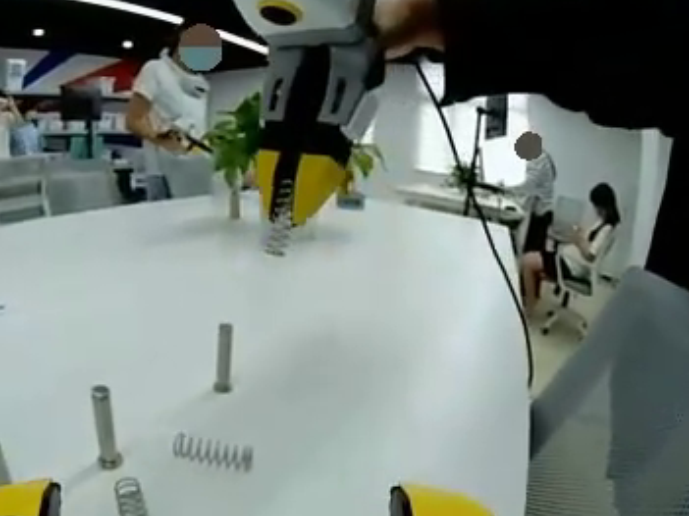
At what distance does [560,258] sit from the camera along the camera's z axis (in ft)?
9.533

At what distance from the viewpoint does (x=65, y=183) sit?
240.4 cm

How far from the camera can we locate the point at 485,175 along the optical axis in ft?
10.823

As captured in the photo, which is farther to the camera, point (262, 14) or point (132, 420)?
point (132, 420)

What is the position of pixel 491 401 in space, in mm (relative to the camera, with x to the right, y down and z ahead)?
(149, 131, 371)

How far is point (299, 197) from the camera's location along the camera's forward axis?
0.261 m

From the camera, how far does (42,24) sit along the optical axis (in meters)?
3.924

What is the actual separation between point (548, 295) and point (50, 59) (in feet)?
22.969

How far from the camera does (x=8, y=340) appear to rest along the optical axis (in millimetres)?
321

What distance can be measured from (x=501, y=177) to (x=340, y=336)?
329.6cm

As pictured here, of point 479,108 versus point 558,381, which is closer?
point 558,381

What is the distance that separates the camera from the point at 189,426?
0.269 meters

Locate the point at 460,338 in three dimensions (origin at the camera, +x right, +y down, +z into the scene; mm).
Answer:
(150, 97, 508)

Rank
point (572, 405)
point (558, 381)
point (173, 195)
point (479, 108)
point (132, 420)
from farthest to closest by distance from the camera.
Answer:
1. point (479, 108)
2. point (173, 195)
3. point (558, 381)
4. point (572, 405)
5. point (132, 420)

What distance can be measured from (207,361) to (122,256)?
1.363 feet

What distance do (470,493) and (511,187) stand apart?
11.523 feet

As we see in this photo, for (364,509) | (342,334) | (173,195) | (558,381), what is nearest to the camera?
(364,509)

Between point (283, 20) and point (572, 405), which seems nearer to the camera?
point (283, 20)

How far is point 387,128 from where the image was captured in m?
5.538

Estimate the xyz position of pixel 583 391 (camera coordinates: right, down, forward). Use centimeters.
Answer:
(22.7, 10.9, 32.1)

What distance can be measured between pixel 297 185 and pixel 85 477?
0.756 feet

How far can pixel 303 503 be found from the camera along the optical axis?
0.718 feet

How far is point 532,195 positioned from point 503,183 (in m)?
0.322
